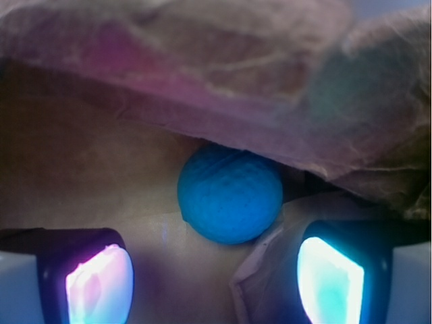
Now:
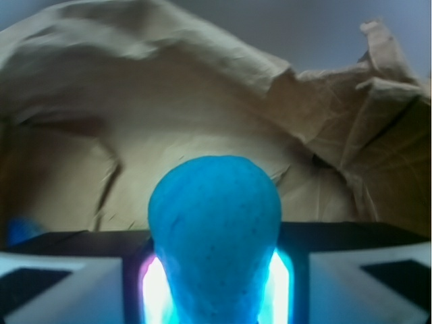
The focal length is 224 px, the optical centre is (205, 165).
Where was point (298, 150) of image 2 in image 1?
[282, 179]
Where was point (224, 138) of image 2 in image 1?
[172, 191]
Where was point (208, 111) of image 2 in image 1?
[136, 156]
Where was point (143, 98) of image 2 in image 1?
[23, 163]
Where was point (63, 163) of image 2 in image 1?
out of view
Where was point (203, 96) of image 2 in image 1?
[120, 137]
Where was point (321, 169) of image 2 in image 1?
[321, 196]
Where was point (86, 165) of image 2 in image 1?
out of view
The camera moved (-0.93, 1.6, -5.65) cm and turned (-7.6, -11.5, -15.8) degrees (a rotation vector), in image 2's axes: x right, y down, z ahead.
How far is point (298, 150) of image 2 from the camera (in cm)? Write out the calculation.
Match in image 1: (282, 179)
Lens distortion: small
With the camera's turn undone = (282, 179) rotated by (7.6, 11.5, 15.8) degrees = (332, 178)
Disparity in x = 332 − 298 = 34 px
Pixels from centre = 332 − 205 = 127 px
Depth = (focal length × move right − pixels from centre × move ahead) / disparity = (224 × (-0.93) − 127 × (-5.65)) / 34 = (-208.32 − (-717.55)) / 34 = 509.23 / 34 = 15.0 cm
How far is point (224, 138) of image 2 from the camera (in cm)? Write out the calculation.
Match in image 1: (172, 191)
Lens distortion: small
With the camera's turn undone = (172, 191) rotated by (7.6, 11.5, 15.8) degrees = (215, 158)
Disparity in y = 158 − 138 = 20 px
Pixels from centre = 158 − 165 = -7 px
Depth = (focal length × move down − pixels from centre × move ahead) / disparity = (224 × 1.6 − (-7) × (-5.65)) / 20 = (358.4 − 39.55) / 20 = 318.85 / 20 = 15.9 cm
